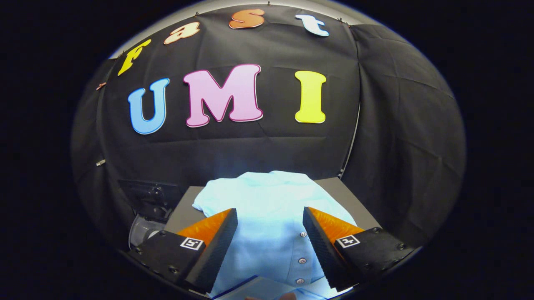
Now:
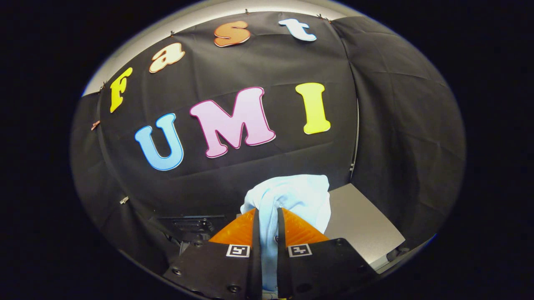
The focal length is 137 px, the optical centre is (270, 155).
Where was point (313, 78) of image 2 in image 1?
[316, 68]
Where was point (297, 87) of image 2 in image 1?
[297, 73]
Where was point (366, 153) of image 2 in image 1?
[359, 157]
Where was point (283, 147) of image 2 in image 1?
[269, 130]
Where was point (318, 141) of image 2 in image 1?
[309, 133]
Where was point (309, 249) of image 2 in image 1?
on the gripper
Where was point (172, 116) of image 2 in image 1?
[167, 81]
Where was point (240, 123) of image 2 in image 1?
[228, 96]
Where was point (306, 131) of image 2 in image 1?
[297, 118]
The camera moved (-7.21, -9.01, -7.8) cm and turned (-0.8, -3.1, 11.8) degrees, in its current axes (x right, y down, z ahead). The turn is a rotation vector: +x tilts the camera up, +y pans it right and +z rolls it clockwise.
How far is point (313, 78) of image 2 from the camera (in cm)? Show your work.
In image 1: (316, 68)
Lens distortion: too large to triangulate
Estimated depth ~ 59.2 cm
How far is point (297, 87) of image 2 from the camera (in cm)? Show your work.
In image 1: (297, 73)
Lens distortion: too large to triangulate
Estimated depth ~ 59.7 cm
